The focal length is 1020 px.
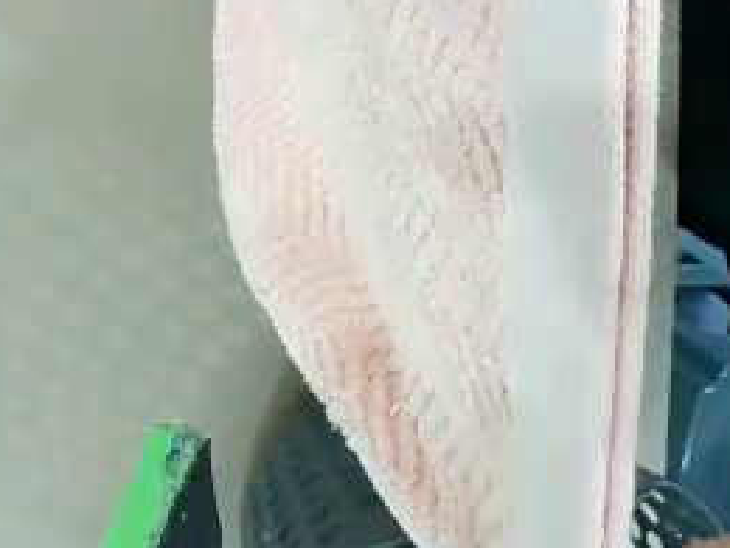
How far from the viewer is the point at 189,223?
55.0cm

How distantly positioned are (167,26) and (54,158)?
0.300 feet

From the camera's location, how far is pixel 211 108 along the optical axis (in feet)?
1.76

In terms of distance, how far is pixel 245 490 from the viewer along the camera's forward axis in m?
0.60

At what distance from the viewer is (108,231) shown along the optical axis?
1.769ft

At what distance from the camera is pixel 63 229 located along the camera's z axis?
0.53 meters

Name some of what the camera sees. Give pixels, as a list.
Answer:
- towel (459, 111)

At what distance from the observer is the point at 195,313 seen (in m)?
0.56

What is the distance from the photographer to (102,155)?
528 mm

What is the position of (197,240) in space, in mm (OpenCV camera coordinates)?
(-92, -18, 554)

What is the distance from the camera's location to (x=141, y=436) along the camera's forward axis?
57.7cm

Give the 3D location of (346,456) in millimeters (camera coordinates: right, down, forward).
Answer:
(-9, 87, 481)
